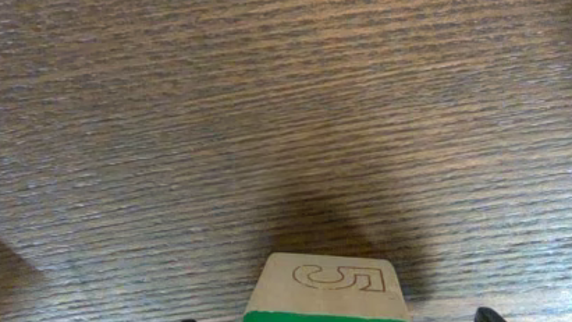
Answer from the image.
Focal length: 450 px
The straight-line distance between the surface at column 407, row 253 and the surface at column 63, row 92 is 91 mm.
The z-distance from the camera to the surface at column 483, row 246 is 104 mm.
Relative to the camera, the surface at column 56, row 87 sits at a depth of 113 mm.
